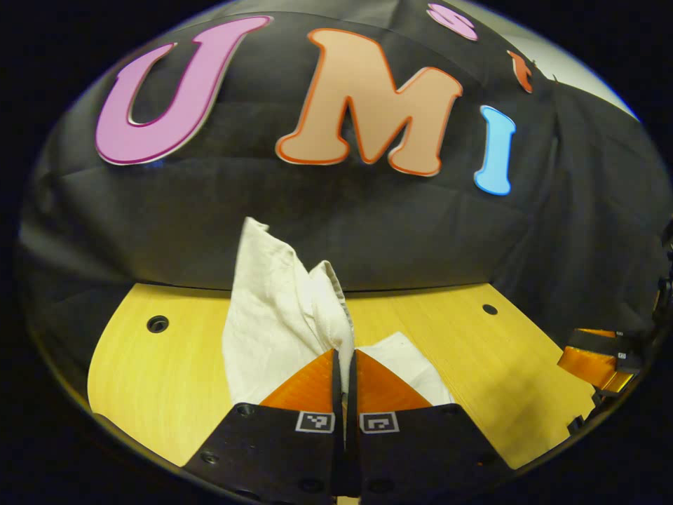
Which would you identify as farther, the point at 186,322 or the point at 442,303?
the point at 442,303

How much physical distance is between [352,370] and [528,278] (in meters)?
0.809

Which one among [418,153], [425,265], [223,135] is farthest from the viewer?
[425,265]

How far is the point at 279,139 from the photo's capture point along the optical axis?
27.6cm

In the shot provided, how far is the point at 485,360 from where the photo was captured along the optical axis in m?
0.349

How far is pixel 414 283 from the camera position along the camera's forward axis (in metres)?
0.523

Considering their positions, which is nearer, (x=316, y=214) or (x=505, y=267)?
(x=316, y=214)

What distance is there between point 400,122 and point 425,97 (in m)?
0.080

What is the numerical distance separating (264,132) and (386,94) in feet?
0.650

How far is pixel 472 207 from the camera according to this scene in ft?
1.439

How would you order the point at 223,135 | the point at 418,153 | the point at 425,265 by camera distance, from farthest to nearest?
the point at 425,265, the point at 418,153, the point at 223,135

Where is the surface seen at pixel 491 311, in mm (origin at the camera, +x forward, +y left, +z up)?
(513, -442, -190)

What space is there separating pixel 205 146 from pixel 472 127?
482mm

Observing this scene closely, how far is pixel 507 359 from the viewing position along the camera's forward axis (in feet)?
1.124

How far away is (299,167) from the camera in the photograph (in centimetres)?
31.4

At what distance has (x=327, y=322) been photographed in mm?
152

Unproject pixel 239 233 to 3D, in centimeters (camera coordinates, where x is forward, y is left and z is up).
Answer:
(35.7, 16.6, 3.7)

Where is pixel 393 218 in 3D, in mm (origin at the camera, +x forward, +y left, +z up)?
(411, -108, 74)

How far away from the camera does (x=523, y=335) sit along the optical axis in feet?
1.350

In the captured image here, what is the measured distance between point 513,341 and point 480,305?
0.546 feet

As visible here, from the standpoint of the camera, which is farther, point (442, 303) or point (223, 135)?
point (442, 303)

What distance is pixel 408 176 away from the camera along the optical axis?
366mm

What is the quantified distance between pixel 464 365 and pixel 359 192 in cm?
43.0
